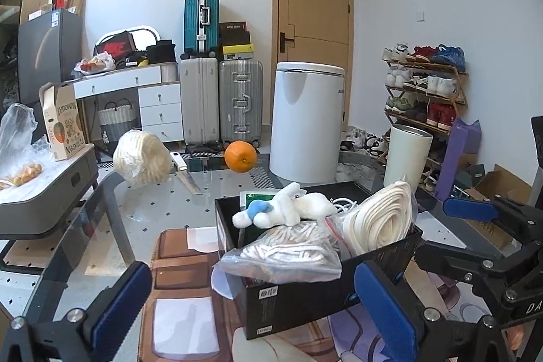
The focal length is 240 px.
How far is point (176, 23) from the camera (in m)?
1.760
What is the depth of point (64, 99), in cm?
78.2
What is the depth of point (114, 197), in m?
0.392
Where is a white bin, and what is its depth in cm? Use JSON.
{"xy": [309, 90], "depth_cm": 38.5}
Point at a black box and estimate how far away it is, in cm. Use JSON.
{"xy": [269, 308], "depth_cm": 16.0}
